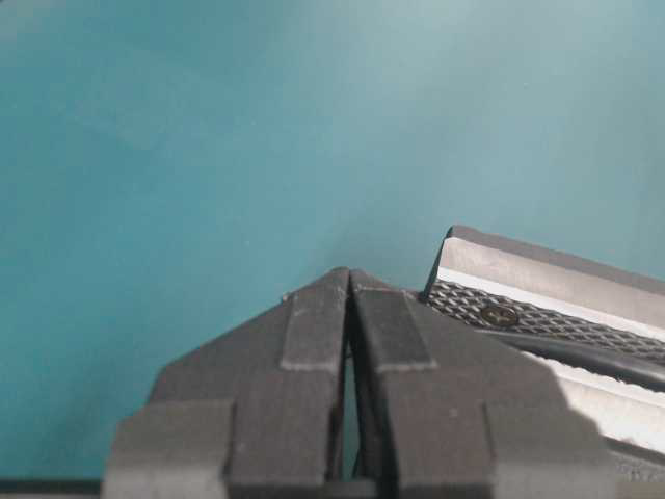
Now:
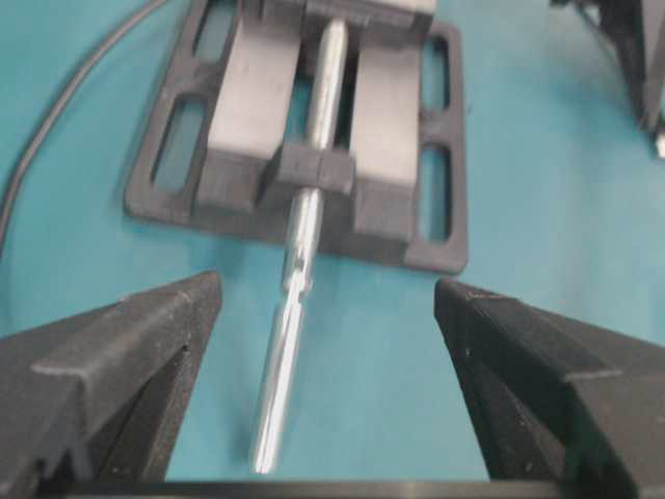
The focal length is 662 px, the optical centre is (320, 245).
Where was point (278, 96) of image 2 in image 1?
out of view
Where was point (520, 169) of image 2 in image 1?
out of view
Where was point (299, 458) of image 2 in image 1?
out of view
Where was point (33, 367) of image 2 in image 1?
on the gripper
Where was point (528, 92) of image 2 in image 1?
out of view
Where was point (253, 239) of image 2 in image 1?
out of view
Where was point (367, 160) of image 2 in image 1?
out of view
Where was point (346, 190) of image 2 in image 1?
out of view
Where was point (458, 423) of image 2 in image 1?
out of view
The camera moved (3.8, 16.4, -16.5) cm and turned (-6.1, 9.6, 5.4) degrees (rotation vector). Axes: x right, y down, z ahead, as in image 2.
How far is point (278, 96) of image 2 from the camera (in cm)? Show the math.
Same point in image 1: out of view, so can't triangulate
Estimated depth: about 32.8 cm
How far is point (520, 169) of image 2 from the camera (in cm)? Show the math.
Same point in image 1: out of view, so can't triangulate
Estimated depth: about 37.7 cm
